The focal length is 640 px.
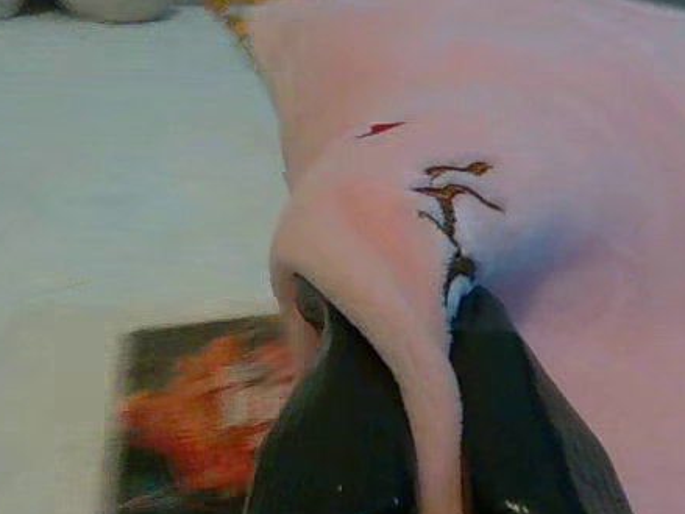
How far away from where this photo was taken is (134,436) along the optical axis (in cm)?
31.7

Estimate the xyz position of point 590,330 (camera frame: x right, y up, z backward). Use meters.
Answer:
(0.049, -0.014, -0.123)

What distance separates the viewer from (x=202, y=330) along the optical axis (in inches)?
15.05

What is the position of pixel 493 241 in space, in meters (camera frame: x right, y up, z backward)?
(0.022, 0.002, -0.090)

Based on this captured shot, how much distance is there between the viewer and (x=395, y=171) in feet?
0.30

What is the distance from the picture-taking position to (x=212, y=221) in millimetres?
507

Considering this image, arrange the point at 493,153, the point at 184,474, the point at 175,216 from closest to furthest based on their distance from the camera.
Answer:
1. the point at 493,153
2. the point at 184,474
3. the point at 175,216

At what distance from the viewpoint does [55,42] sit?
0.91 m

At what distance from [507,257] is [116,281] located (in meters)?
0.38

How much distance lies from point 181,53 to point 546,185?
0.86 meters

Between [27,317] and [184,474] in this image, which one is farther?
[27,317]

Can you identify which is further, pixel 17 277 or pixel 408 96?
pixel 17 277

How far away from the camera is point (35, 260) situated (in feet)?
1.49

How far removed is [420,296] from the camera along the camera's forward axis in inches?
2.81

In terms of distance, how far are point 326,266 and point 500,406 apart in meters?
0.03

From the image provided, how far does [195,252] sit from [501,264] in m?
0.40

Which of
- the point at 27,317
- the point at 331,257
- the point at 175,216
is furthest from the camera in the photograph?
the point at 175,216

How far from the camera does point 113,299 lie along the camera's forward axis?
1.367 feet

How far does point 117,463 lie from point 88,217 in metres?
0.26

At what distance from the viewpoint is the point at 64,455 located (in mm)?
309

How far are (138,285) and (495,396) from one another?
15.62 inches

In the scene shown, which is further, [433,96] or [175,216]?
[175,216]

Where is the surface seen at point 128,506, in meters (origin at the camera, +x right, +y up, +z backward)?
(-0.094, -0.110, -0.283)
